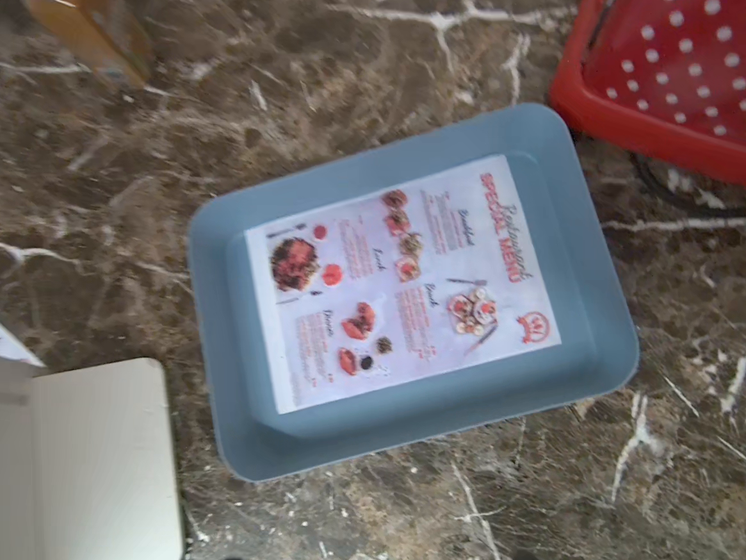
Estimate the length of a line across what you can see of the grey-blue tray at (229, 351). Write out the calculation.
Actual span ≈ 27.3 cm
Opposite edges: (202, 348), (604, 237)
Apparent span = sqrt((604 - 202)^2 + (348 - 237)^2) = 417 px
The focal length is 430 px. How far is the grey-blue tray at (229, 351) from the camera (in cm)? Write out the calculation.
Distance = focal length * actual span / apparent span = 430 * 27.3 / 417 = 28.2 cm
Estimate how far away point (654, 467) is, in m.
0.285
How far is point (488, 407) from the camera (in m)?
0.288
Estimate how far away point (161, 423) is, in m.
0.321
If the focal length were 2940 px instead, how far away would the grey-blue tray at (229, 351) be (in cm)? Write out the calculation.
Distance = focal length * actual span / apparent span = 2940 * 27.3 / 417 = 192.5 cm
